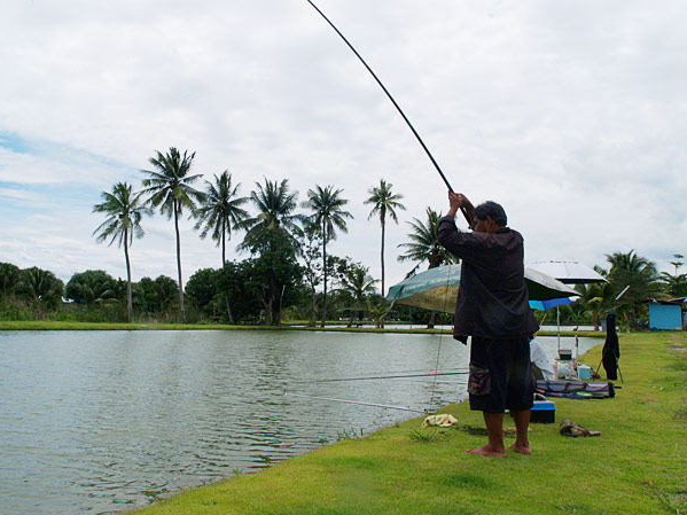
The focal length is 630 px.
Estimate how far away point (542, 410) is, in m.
7.309
